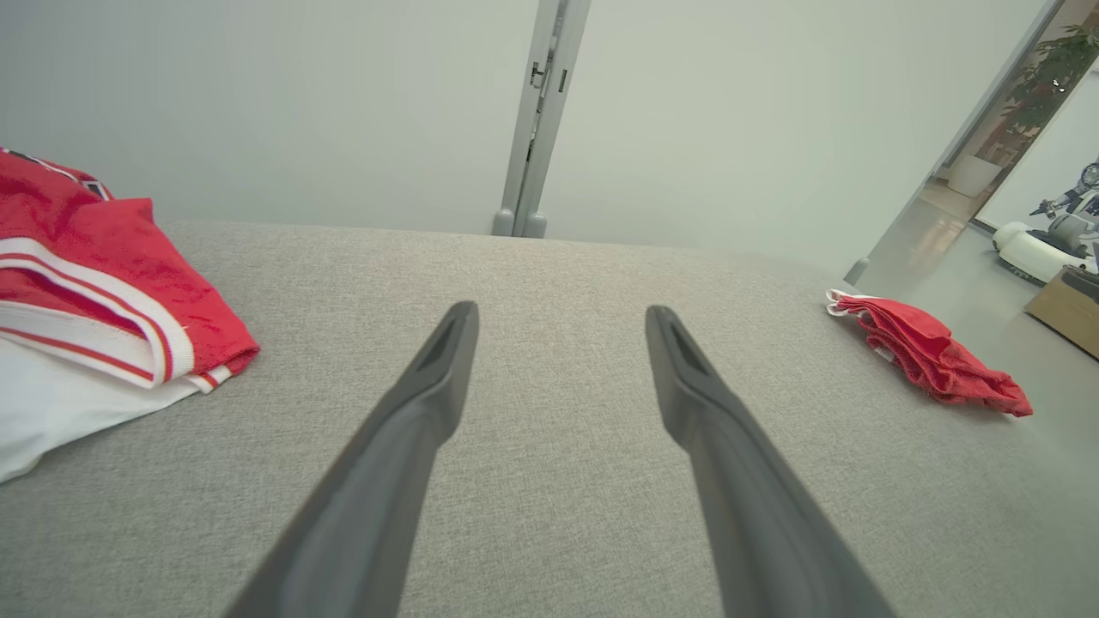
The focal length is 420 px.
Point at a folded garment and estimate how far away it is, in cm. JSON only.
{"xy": [927, 352], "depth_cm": 39.7}
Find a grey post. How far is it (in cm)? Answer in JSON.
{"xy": [536, 111], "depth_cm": 72.2}
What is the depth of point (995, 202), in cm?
319.7
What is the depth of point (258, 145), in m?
0.63
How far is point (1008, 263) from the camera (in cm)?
259.4
